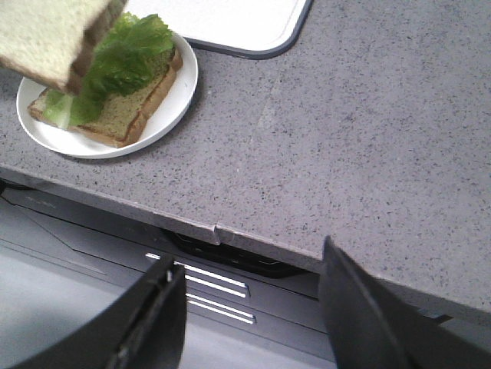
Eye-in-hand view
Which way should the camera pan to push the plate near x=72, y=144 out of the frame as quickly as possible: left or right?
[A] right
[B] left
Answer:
[A] right
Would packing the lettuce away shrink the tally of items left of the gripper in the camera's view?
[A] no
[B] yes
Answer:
[B] yes
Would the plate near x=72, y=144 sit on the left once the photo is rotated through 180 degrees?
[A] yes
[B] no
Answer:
[B] no
